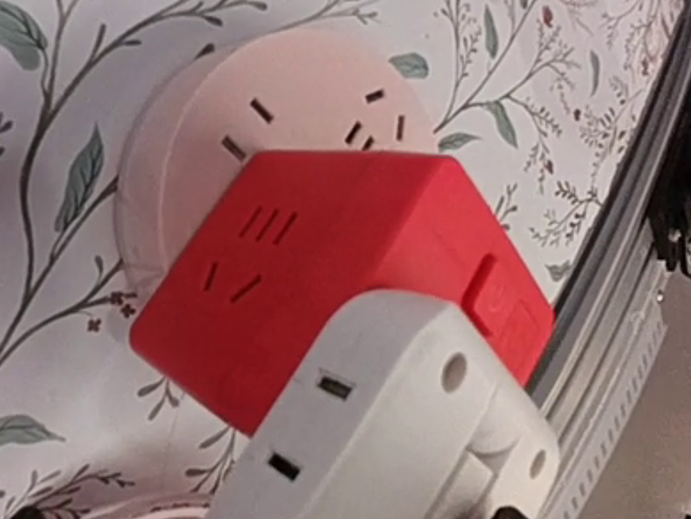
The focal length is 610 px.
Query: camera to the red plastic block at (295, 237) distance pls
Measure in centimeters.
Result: approximately 11.8 cm
